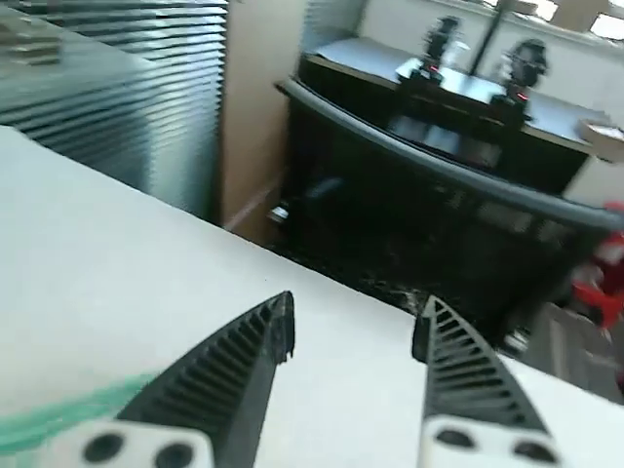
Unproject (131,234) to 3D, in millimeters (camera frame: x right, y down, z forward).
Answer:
(-235, 0, 538)

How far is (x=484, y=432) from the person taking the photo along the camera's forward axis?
0.079 meters

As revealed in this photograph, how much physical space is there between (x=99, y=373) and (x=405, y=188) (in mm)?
433

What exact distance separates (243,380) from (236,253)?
466 millimetres

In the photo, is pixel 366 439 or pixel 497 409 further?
pixel 366 439

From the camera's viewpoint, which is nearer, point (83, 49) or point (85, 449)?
point (85, 449)

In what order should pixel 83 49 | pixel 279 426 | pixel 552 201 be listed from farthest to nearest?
pixel 83 49, pixel 552 201, pixel 279 426

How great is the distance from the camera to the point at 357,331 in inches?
19.51

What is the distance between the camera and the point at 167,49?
1054 millimetres

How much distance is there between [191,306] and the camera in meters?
0.471

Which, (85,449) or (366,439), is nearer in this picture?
(85,449)

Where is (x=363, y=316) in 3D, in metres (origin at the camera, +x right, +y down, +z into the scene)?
(0.046, 0.096, 0.516)

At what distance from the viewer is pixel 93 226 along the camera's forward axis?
0.535 meters

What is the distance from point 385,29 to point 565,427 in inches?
80.44

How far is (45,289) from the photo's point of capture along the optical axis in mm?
447

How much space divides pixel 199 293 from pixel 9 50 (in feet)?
1.992

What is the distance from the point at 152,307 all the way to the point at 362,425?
24.1cm

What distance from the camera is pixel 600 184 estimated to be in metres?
1.841

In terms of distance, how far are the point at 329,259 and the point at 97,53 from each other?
2.124 ft

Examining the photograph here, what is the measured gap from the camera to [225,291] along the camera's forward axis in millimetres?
499

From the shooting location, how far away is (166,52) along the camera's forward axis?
3.467ft

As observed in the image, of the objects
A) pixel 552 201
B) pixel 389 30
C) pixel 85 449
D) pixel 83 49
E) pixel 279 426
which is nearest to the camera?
pixel 85 449

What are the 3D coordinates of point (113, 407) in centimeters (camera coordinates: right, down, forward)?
(-17.5, 14.4, 36.7)
